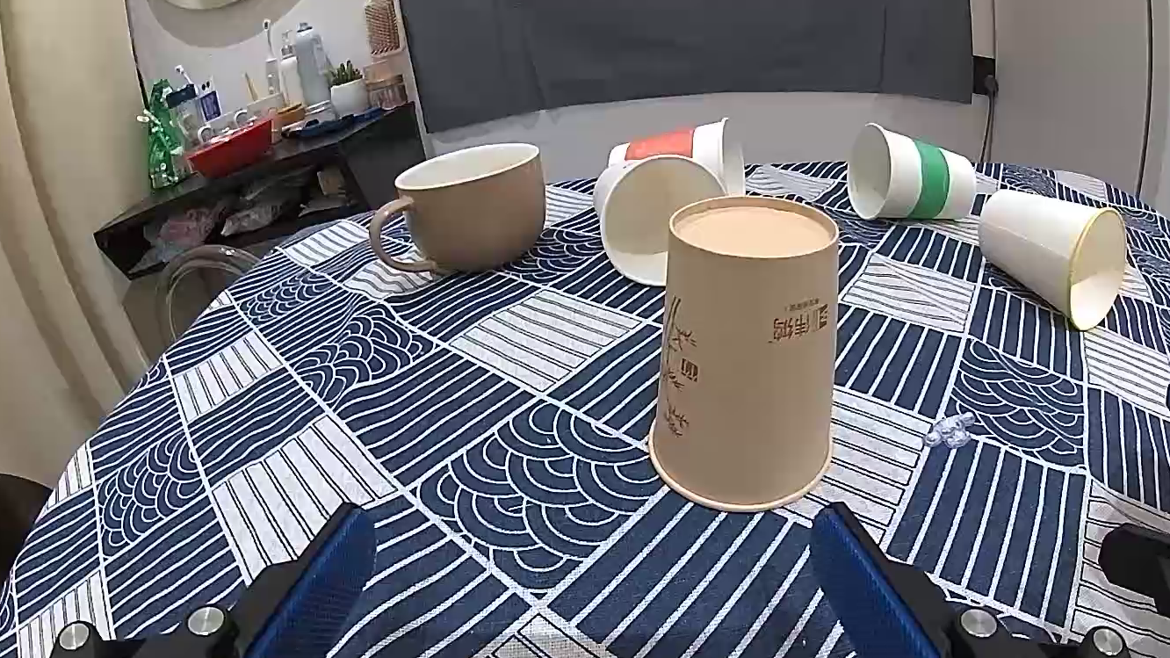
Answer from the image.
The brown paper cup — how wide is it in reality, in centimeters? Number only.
5.5
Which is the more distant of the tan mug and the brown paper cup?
tan mug
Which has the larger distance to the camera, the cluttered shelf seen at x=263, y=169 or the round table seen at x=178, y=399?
cluttered shelf
